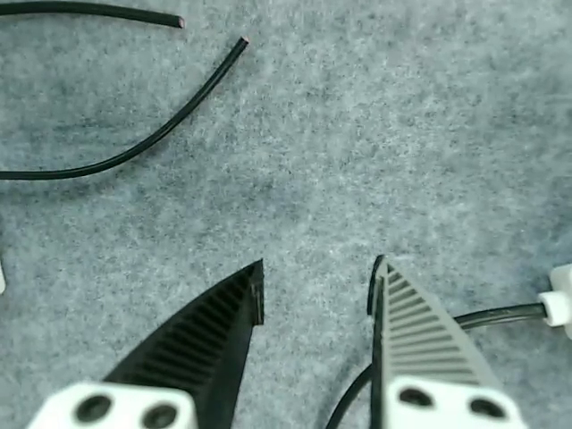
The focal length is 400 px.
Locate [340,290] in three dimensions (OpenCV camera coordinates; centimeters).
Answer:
(2.2, 3.0, 16.0)

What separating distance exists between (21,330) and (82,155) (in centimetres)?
8.3

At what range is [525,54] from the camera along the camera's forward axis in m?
0.142

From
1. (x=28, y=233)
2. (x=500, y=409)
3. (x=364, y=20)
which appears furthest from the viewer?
(x=28, y=233)

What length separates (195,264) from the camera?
0.165 m

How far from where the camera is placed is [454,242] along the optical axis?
0.502 feet

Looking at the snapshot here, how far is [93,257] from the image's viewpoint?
169 mm

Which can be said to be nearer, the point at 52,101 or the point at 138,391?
the point at 138,391

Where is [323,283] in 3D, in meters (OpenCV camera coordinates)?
(0.015, 0.027, 0.160)

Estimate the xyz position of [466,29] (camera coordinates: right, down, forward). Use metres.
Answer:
(0.064, -0.066, 0.144)

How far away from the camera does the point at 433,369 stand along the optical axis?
8.1 cm

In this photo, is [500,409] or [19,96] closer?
[500,409]

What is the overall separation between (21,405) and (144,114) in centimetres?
14.3

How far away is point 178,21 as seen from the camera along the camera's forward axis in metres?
0.151

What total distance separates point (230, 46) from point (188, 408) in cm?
12.8

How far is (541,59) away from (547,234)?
0.063 metres

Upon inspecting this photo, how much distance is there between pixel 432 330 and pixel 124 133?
133 mm

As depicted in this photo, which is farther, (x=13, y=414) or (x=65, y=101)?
(x=13, y=414)

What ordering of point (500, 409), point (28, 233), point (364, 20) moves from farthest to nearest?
point (28, 233), point (364, 20), point (500, 409)

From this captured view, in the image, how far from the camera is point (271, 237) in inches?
6.30

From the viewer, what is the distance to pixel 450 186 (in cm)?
15.0

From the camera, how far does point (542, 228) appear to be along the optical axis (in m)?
0.149

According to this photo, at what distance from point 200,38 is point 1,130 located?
0.092 m
